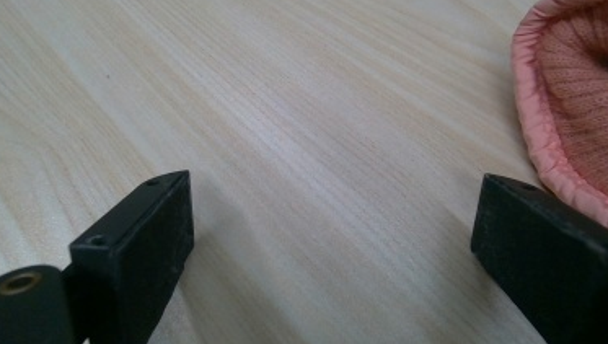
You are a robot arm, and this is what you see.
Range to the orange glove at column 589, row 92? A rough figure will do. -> ~99mm
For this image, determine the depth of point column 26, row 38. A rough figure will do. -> ~141mm
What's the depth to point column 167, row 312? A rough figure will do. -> ~94mm
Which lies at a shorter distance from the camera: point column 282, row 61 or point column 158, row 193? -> point column 158, row 193
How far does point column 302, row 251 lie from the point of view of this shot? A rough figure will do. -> ~102mm
